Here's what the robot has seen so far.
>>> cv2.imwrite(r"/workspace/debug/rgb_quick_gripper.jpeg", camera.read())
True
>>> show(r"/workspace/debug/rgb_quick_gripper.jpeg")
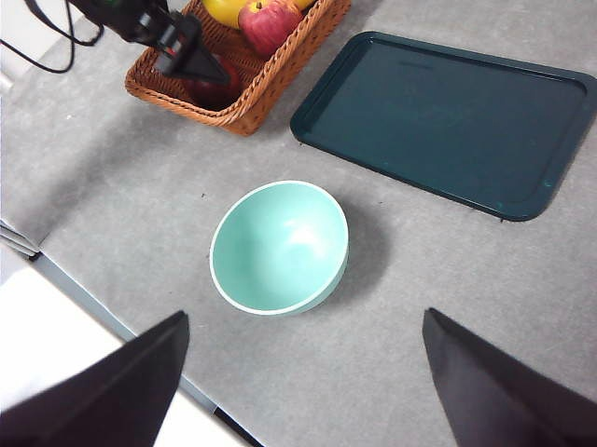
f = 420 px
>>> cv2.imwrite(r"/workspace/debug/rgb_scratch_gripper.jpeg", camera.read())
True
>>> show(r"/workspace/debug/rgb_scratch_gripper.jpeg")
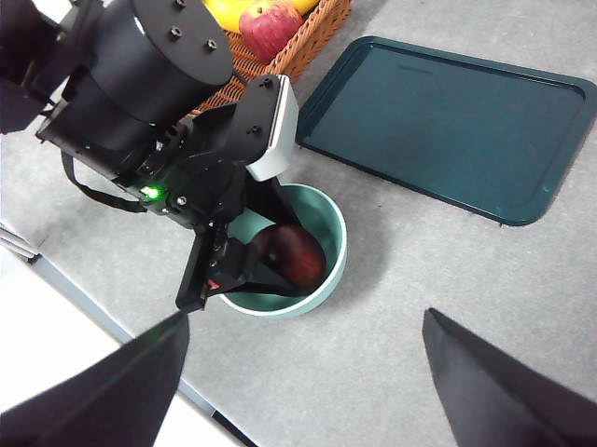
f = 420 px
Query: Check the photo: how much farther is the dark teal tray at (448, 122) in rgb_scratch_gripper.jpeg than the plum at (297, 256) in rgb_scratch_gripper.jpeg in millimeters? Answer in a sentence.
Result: The depth of the dark teal tray at (448, 122) in rgb_scratch_gripper.jpeg minus the depth of the plum at (297, 256) in rgb_scratch_gripper.jpeg comes out to 84 mm.
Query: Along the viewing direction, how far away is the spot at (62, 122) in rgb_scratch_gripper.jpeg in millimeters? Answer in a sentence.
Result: Seen from the camera, the spot at (62, 122) in rgb_scratch_gripper.jpeg lies at a depth of 215 mm.
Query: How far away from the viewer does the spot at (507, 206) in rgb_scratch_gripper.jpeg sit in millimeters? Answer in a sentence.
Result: The depth at the spot at (507, 206) in rgb_scratch_gripper.jpeg is 352 mm.
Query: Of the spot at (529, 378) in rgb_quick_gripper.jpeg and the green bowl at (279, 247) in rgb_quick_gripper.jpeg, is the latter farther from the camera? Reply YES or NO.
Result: YES
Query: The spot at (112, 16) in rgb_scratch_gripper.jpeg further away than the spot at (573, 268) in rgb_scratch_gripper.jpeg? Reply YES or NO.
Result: NO
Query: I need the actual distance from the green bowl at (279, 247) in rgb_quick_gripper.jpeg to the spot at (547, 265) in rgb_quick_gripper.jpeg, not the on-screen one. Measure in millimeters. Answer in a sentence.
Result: The straight-line distance between the green bowl at (279, 247) in rgb_quick_gripper.jpeg and the spot at (547, 265) in rgb_quick_gripper.jpeg is 223 mm.
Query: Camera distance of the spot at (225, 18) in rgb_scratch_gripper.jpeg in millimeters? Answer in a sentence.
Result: Looking through the camera, the spot at (225, 18) in rgb_scratch_gripper.jpeg is about 500 mm away.
